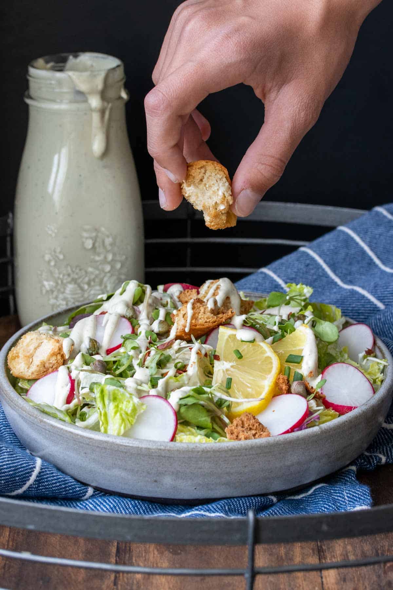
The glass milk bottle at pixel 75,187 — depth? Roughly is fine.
619 millimeters
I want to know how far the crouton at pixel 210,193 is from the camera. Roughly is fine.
486 millimeters
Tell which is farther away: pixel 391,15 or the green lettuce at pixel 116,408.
pixel 391,15
